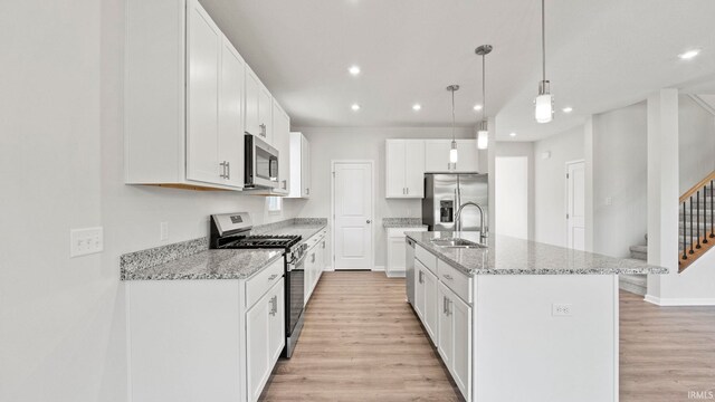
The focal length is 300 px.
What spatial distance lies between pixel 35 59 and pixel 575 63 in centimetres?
410

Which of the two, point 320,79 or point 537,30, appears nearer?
point 537,30

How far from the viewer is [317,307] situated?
11.4 feet

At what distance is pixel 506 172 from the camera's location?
23.4ft

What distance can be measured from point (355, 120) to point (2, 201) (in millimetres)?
4378

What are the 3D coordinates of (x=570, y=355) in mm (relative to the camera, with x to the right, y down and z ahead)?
(1141, 830, 1583)

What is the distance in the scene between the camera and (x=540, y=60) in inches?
115

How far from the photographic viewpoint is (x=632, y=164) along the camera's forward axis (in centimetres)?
482

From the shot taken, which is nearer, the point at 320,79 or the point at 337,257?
the point at 320,79

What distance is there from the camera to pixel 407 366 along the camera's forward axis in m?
2.24

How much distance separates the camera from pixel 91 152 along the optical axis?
138 centimetres

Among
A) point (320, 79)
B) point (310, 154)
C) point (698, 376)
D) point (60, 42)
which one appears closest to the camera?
point (60, 42)

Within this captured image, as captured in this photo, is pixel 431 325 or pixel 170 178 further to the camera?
pixel 431 325

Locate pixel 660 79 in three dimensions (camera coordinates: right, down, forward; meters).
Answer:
(3.55, -1.42, 3.45)

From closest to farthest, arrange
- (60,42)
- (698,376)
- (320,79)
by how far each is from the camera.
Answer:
(60,42)
(698,376)
(320,79)

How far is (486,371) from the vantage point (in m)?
1.59

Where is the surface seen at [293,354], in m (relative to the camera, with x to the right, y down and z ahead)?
(-0.53, 1.26, 2.41)

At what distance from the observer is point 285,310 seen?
2326mm

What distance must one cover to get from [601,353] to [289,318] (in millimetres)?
1993

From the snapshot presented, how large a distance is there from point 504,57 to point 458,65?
423 millimetres

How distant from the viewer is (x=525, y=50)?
107 inches

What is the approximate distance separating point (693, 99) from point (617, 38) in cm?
339

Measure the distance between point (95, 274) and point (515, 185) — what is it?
760cm
